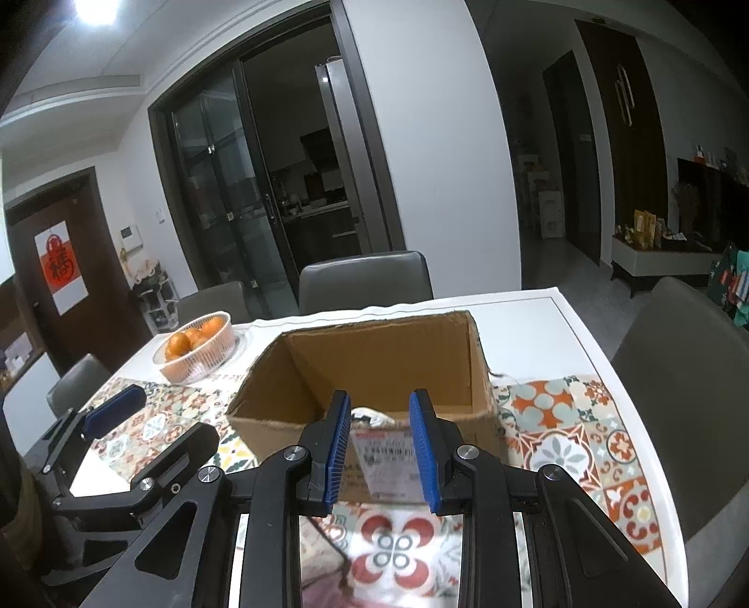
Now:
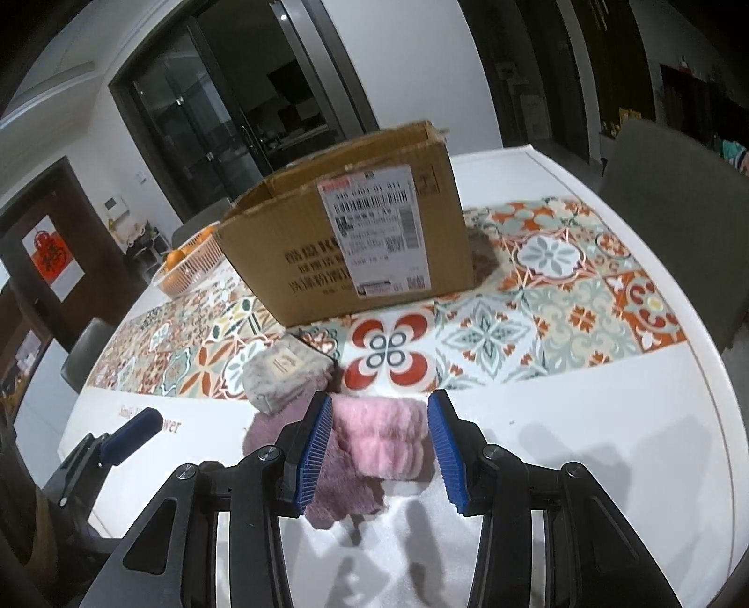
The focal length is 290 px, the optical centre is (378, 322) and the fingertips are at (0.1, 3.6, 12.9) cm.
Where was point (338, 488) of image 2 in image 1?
out of view
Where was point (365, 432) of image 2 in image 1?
out of view
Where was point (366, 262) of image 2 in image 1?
[385, 483]
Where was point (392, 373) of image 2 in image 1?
[397, 575]
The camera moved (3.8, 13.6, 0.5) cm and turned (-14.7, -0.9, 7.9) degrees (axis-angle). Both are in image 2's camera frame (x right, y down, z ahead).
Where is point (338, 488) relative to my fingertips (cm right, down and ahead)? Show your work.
Same point in image 1: out of view, so can't triangulate
Depth by eye ≈ 15.6 cm
Right of the camera ≈ -2.5 cm
Down from the camera ≈ 10.2 cm
Offset = (right, down, depth) - fingertips = (-2.5, 10.2, 15.6) - (0.1, 3.6, 12.9) = (-2.6, 6.6, 2.7) cm
Between the fingers? no
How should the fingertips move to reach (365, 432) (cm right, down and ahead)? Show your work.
Same point in image 1: out of view, so can't triangulate
Depth by eye ≈ 16.6 cm
Right of the camera ≈ -0.8 cm
Down from the camera ≈ 6.7 cm
Offset = (right, down, depth) - fingertips = (-0.8, 6.7, 16.6) - (0.1, 3.6, 12.9) = (-0.9, 3.1, 3.7) cm
Between the fingers? no
